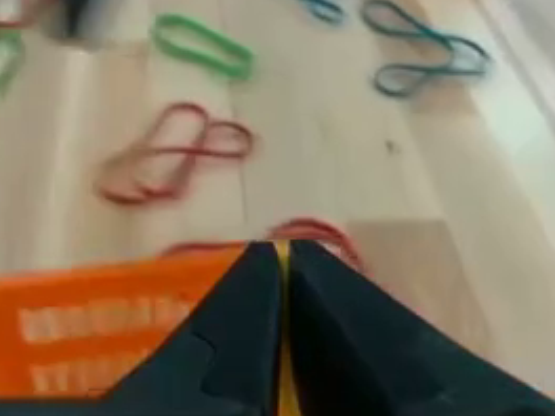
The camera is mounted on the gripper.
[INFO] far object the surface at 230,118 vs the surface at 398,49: The surface at 398,49
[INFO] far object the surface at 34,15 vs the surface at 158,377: The surface at 34,15
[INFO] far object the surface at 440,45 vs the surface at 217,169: The surface at 440,45
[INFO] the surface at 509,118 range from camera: 373 millimetres
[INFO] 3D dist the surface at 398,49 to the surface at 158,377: 375 millimetres
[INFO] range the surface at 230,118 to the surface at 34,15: 152 millimetres
